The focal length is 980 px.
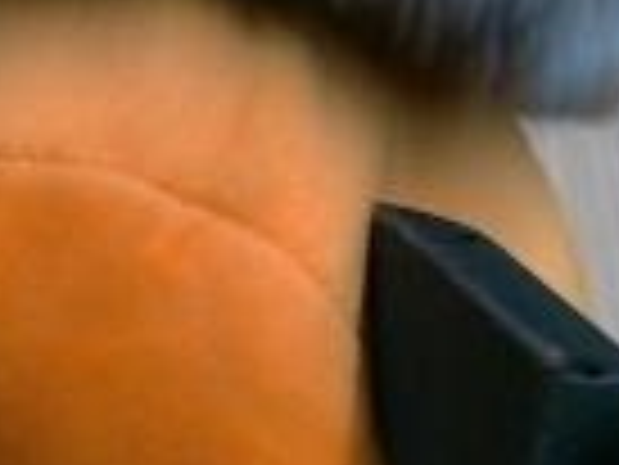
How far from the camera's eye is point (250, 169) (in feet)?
0.29

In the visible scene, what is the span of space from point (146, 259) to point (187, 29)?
0.02m

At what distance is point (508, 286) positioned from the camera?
8.3cm

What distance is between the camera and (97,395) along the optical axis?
0.278ft

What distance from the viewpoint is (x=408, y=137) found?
10.2 centimetres

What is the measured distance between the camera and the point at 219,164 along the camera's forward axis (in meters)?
0.09

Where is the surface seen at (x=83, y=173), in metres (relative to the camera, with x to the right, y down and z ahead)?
(-0.020, -0.005, 0.086)

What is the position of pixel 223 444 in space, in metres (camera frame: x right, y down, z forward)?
(-0.008, 0.018, 0.085)

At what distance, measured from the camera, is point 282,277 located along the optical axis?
8.8cm

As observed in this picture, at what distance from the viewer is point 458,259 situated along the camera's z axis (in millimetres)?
87

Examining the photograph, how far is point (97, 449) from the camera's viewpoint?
0.08m

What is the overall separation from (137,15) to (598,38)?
4.4cm

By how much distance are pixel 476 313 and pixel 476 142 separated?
0.03 meters

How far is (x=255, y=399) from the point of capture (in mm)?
86

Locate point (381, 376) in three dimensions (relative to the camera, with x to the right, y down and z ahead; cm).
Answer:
(0.6, 1.3, 9.2)

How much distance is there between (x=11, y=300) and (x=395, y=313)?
3.4cm
